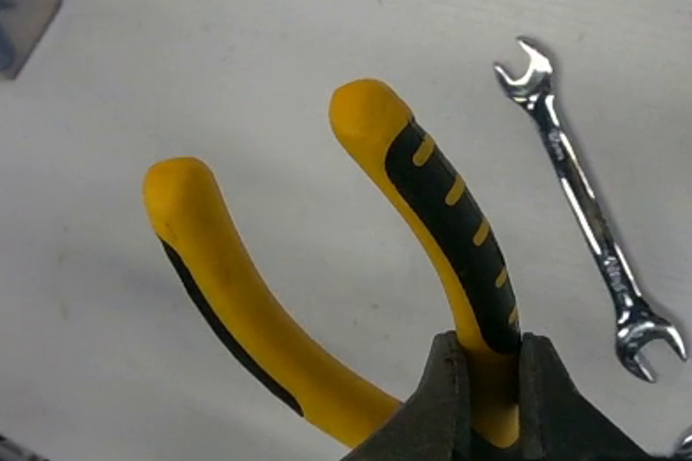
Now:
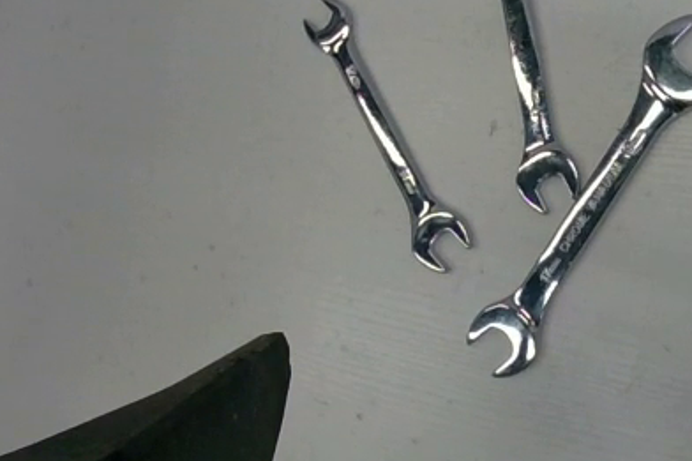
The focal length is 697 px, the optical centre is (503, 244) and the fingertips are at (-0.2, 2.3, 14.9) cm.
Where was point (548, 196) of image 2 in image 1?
out of view
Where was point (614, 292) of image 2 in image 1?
out of view
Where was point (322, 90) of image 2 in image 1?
[513, 151]
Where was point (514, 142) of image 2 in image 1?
out of view
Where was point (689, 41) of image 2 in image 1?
out of view
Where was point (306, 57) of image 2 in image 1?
[494, 107]
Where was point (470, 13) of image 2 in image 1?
out of view
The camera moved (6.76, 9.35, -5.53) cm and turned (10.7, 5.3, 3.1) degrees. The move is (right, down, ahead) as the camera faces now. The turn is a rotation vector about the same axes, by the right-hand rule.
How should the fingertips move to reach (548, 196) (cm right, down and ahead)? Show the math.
In image 1: out of view, so can't triangulate
Depth by eye ≈ 32.0 cm
Right of the camera = (x - centre x) * depth / focal length = (548 - 503) * 32.0 / 697 = 2.1 cm
Down from the camera = (y - centre y) * depth / focal length = (196 - 244) * 32.0 / 697 = -2.2 cm
Offset = (right, down, depth) - fingertips = (2.1, -2.2, 32.0) - (-0.2, 2.3, 14.9) = (2.3, -4.5, 17.1) cm
Is that point where the fingertips would close? no
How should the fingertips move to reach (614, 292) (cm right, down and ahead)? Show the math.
In image 1: out of view, so can't triangulate
Depth by eye ≈ 31.3 cm
Right of the camera = (x - centre x) * depth / focal length = (614 - 503) * 31.3 / 697 = 5.0 cm
Down from the camera = (y - centre y) * depth / focal length = (292 - 244) * 31.3 / 697 = 2.2 cm
Offset = (right, down, depth) - fingertips = (5.0, 2.2, 31.3) - (-0.2, 2.3, 14.9) = (5.2, -0.1, 16.4) cm
Is that point where the fingertips would close? no
